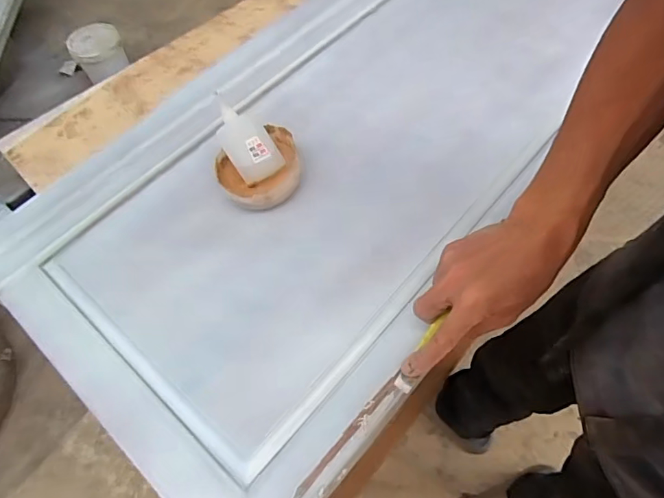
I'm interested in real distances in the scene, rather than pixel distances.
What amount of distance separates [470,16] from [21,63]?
192.7cm

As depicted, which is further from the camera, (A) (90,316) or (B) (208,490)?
(A) (90,316)

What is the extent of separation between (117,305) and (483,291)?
14.21 inches

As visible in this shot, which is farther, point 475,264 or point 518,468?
point 518,468

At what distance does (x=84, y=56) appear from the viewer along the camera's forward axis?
1746 millimetres

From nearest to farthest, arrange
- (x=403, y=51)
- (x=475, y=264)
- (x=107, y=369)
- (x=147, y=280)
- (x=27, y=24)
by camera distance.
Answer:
(x=475, y=264), (x=107, y=369), (x=147, y=280), (x=403, y=51), (x=27, y=24)

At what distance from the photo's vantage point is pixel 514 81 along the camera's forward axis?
0.60m

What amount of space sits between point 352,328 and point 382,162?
0.20 meters

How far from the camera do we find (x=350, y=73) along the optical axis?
65.0cm

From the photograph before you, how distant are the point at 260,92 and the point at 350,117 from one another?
0.13 m

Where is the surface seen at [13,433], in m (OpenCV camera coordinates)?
(-0.797, 0.462, 1.233)

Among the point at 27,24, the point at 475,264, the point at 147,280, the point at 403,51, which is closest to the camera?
the point at 475,264

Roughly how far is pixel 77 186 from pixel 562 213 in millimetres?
524

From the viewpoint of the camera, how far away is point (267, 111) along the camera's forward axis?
1.983 ft

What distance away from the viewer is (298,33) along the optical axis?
27.18 inches

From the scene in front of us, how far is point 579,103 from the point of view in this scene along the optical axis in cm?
37.7

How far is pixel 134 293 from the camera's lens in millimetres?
506

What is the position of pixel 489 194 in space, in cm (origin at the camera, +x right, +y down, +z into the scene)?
(17.0, -5.9, 51.6)

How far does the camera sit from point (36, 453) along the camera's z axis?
125.7 cm

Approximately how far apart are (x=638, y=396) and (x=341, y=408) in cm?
24.6

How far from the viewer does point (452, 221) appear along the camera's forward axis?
0.51m

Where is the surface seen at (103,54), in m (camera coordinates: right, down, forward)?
(-0.798, -0.682, 1.716)

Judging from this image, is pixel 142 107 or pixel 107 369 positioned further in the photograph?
pixel 142 107
